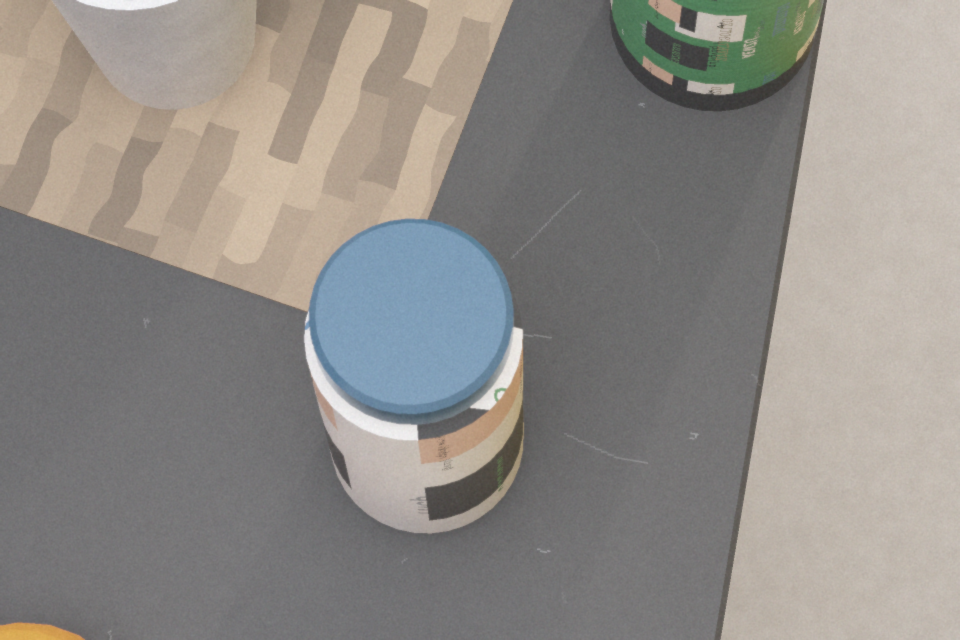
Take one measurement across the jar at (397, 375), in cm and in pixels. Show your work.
Real span ≈ 5.9 cm
Edges: (311, 375), (522, 375)
Span in pixels = 522 - 311 = 211 px
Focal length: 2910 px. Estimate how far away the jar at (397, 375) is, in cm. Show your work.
Depth = focal length × real span / span in pixels = 2910 × 5.9 / 211 = 81.4 cm
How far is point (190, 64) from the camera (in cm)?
90.8
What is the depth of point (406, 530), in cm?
90.2
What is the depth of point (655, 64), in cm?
92.9
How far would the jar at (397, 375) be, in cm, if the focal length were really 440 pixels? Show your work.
Depth = focal length × real span / span in pixels = 440 × 5.9 / 211 = 12.3 cm
